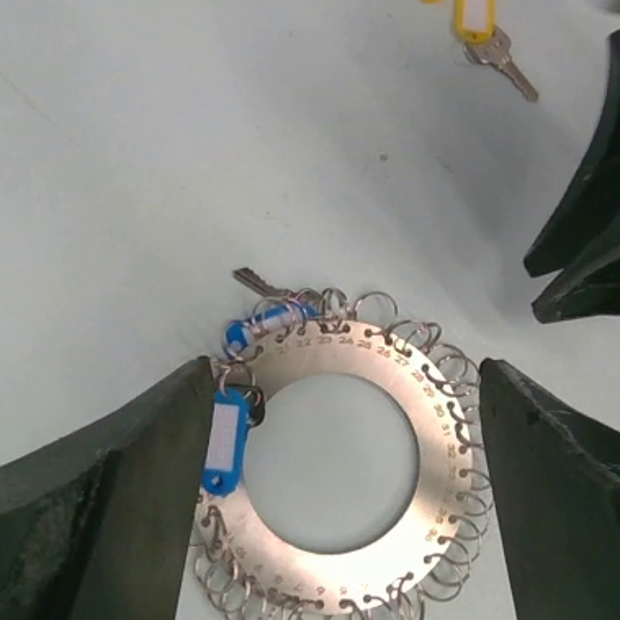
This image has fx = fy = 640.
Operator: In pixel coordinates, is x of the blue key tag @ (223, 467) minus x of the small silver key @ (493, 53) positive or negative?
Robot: negative
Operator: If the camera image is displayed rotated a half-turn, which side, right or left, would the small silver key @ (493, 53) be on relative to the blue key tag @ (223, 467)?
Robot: left
